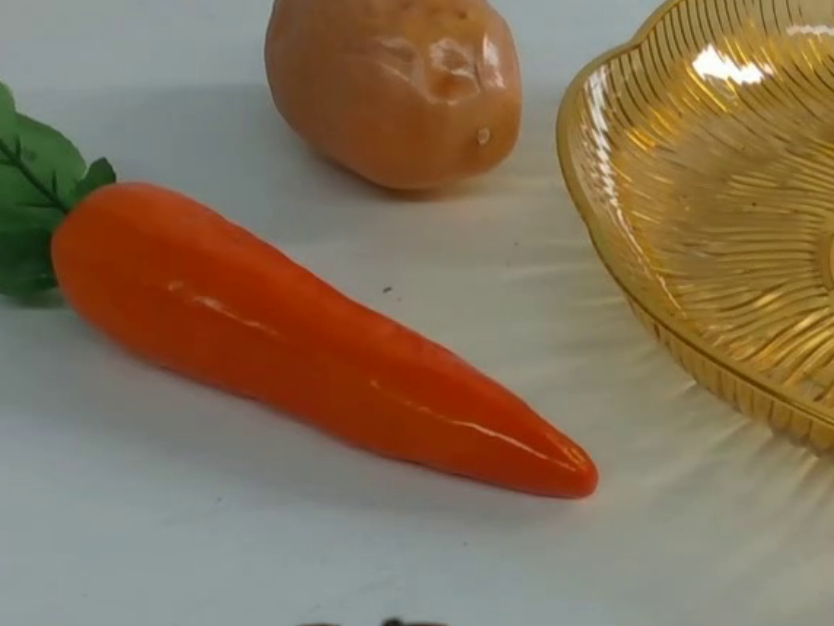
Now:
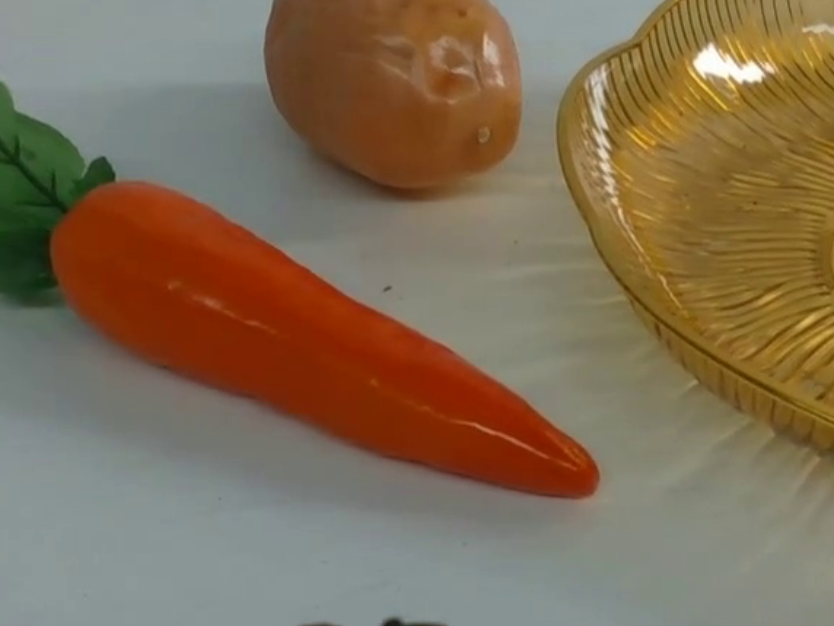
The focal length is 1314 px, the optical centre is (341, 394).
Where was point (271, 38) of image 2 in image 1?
[272, 40]
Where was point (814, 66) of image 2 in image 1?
[813, 68]
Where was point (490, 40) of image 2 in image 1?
[490, 41]
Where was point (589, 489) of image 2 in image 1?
[587, 490]
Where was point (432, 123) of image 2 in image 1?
[432, 124]
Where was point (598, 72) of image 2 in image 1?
[598, 73]
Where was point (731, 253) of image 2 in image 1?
[729, 254]
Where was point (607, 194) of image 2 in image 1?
[606, 195]
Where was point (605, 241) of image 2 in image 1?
[604, 242]
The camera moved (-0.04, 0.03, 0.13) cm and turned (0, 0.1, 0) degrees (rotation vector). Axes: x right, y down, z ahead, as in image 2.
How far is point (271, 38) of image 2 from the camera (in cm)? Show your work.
In image 1: (272, 40)
Lens distortion: small
With the camera's turn undone = (272, 40) rotated by (0, -0.1, 0) degrees = (270, 40)
Parallax in y = 40 - 38 = 2 px, too small to triangulate
Depth by eye ≈ 38.9 cm
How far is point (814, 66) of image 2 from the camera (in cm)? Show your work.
In image 1: (813, 68)
Lens distortion: small
With the camera's turn undone = (813, 68) rotated by (0, -0.1, 0) degrees = (810, 68)
Parallax in x = 810 - 814 = -4 px, too small to triangulate
Depth by eye ≈ 40.2 cm
